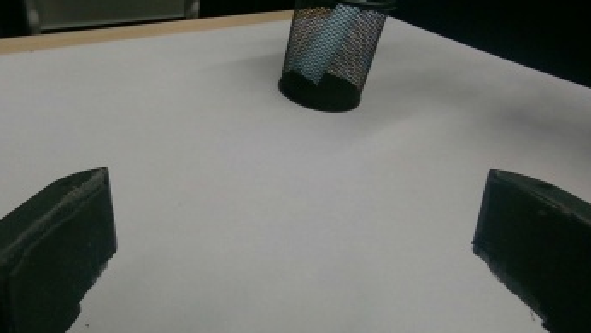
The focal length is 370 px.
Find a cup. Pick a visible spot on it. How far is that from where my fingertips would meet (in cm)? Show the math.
Where the fingertips would meet: pixel (294, 178), depth ≈ 11.2 cm
Cup: pixel (337, 24), depth ≈ 29.6 cm
Ahead = object depth − fingertip depth = 29.6 − 11.2 = 18.4 cm
Right of the fingertips ≈ 5.2 cm
Down from the fingertips ≈ -11.2 cm
Straight-line distance = √(ahead² + right² + down²) = √(18.4² + 5.2² + (-11.2)²) = 22.2 cm
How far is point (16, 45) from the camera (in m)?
0.401
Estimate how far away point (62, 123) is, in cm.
26.4
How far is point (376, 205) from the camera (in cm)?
24.3
